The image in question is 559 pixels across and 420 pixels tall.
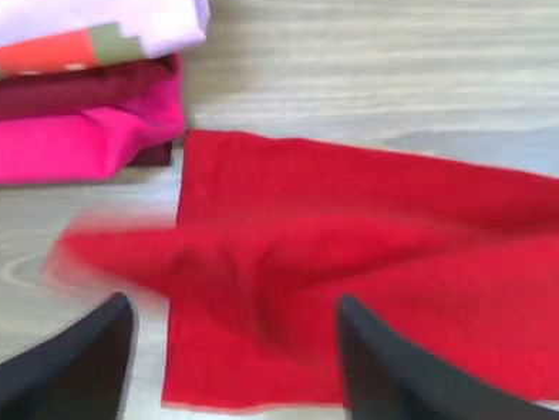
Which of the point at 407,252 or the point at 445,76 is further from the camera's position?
the point at 445,76

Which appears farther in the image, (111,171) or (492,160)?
(492,160)

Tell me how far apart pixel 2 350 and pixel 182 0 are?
0.234 meters

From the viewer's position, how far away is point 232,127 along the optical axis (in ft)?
1.040

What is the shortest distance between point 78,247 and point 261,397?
0.448 feet

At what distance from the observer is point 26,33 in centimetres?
22.1

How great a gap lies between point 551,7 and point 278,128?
159mm

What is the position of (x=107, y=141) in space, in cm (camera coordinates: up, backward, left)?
(3.4, -27.8, 8.7)

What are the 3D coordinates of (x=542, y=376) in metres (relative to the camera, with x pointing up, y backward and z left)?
(-0.085, -0.285, -0.134)

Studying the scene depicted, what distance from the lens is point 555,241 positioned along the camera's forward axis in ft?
0.915

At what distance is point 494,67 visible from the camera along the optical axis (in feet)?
1.011

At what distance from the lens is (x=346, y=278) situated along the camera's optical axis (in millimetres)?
291

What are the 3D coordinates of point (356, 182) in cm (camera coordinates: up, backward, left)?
(1.4, -30.1, -4.1)

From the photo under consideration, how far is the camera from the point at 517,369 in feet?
0.939

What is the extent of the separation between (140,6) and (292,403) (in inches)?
8.62

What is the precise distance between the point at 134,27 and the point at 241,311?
154 millimetres

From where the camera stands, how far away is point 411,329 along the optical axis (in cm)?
28.9

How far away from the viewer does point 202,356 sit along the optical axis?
30.8 centimetres

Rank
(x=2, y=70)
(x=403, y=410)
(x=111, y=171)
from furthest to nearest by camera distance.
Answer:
(x=111, y=171), (x=2, y=70), (x=403, y=410)

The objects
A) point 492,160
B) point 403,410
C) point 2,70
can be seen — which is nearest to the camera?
point 403,410

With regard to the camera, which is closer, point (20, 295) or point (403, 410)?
point (403, 410)

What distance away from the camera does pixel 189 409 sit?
315 mm

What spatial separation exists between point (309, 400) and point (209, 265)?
93 millimetres
